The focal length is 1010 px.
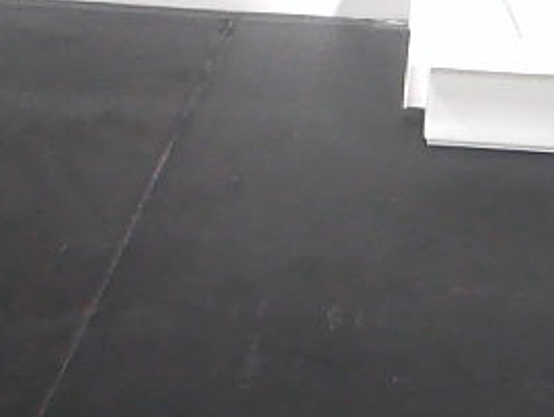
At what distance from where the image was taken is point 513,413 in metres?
0.355

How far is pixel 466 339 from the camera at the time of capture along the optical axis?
1.288 feet

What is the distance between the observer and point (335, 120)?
569mm

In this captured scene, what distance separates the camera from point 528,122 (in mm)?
526

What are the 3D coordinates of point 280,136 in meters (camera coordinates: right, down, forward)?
(0.002, -0.039, 0.550)

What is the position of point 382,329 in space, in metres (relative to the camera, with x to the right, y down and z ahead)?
(0.042, 0.048, 0.398)

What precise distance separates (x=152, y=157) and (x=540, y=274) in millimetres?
208

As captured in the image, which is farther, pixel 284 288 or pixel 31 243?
pixel 31 243

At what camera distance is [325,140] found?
1.796 ft

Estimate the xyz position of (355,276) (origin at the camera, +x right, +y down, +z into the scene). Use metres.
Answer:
(0.034, 0.029, 0.431)

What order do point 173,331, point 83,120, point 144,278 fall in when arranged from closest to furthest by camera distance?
point 173,331 < point 144,278 < point 83,120

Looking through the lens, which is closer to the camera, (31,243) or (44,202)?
(31,243)

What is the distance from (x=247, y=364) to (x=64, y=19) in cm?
39.7

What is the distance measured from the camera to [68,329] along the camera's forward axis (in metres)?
0.396

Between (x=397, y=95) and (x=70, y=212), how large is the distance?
8.58 inches

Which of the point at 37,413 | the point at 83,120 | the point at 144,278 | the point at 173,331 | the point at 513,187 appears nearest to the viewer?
the point at 37,413

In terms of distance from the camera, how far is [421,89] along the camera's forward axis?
1.838ft

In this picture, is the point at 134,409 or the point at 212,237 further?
the point at 212,237

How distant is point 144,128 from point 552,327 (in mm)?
257

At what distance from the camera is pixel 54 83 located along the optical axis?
0.610m

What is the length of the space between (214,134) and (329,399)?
22.5 cm

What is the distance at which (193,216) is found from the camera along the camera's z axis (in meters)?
0.474

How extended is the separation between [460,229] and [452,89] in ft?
0.294
